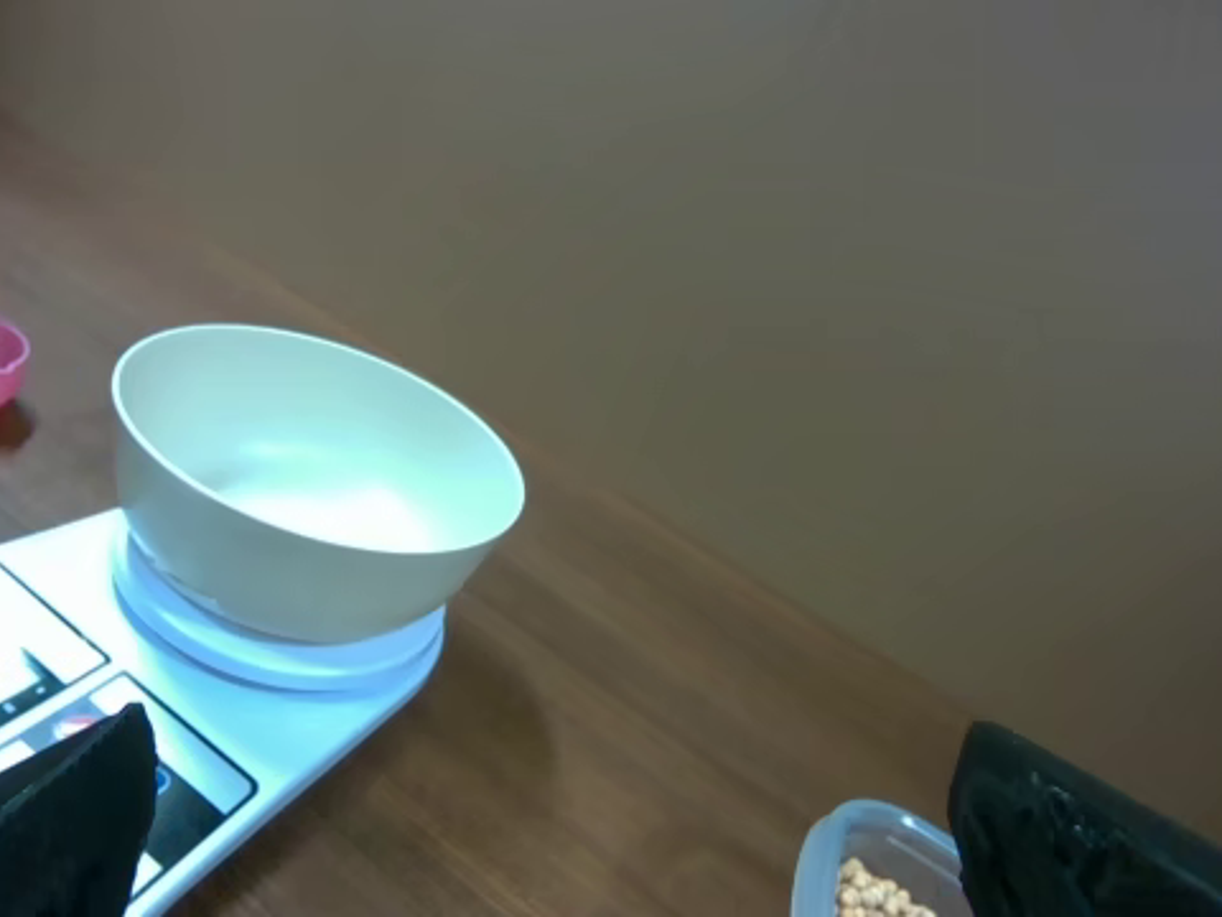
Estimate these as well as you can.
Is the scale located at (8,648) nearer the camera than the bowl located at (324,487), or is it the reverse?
The scale.
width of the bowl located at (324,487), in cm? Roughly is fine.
About 13 cm.
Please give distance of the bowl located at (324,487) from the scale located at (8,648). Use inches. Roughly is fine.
About 6 in.
